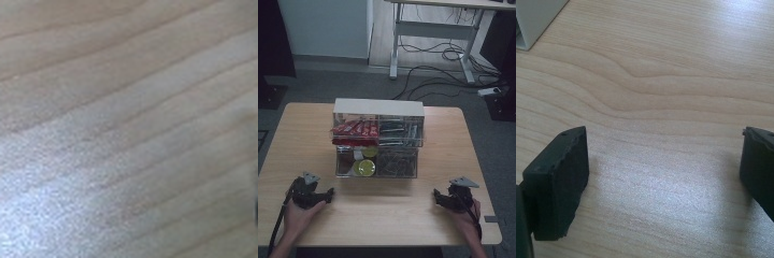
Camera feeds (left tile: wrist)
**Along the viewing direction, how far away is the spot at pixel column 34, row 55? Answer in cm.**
12.0 centimetres.

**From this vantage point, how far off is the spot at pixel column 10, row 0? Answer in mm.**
126 millimetres.

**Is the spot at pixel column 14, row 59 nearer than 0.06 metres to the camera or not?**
No.

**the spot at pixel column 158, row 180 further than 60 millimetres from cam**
Yes.

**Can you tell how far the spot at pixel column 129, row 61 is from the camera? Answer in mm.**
123 millimetres.

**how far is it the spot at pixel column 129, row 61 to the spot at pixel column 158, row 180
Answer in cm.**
3.2 centimetres.

